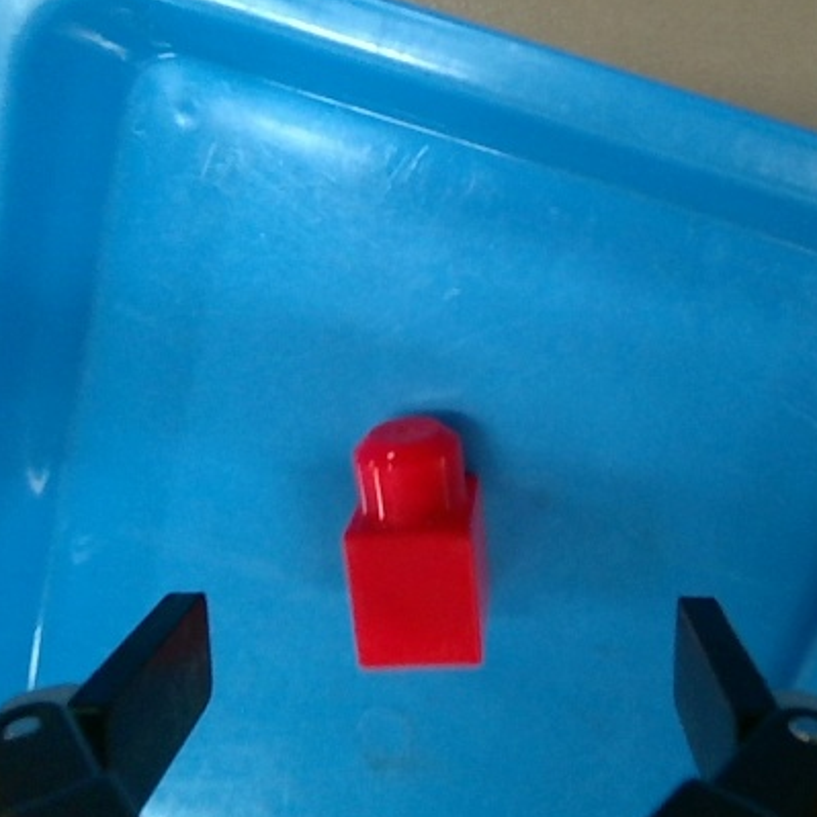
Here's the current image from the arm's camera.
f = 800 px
L/R offset from the jaws to the red block seen at <414, 539> (centimetres) = left 0.7
the blue tray seen at <793, 375> gripper-relative location (centimetres) = right 8.6; up 5.1; forward 4.0
Wrist image vertical direction from the gripper's centerline for the red block seen at <414, 539> = up
